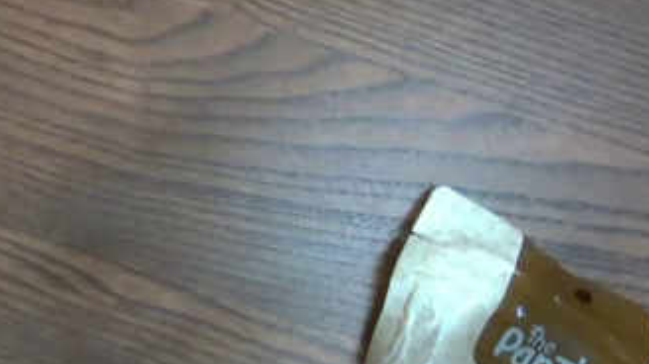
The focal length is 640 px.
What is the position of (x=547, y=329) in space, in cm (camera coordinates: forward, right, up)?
(27.5, 8.9, -6.1)

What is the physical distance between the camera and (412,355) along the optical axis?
262mm

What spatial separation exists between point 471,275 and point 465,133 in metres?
0.068

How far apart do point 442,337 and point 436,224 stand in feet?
0.162

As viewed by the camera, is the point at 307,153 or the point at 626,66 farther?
the point at 626,66

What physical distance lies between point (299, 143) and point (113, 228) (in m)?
0.091

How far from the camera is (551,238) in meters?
0.307

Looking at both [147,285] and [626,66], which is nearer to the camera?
[147,285]

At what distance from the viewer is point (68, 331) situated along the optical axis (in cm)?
26.8

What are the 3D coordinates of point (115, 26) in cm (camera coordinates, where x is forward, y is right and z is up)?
(28.5, -9.4, 7.0)

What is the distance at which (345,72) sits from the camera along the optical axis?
299 millimetres

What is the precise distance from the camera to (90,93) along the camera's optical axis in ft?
0.919

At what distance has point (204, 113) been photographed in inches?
11.32

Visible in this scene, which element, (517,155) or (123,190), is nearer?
(123,190)

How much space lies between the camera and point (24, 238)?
10.60 inches

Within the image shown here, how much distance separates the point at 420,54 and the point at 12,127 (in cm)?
18.6

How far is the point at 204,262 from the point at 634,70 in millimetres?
212

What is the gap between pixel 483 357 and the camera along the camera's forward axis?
269 mm

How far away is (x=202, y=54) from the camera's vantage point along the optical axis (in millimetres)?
290

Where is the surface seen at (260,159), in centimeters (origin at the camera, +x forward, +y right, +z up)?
(28.9, -2.9, 1.0)

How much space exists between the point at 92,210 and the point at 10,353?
74 mm
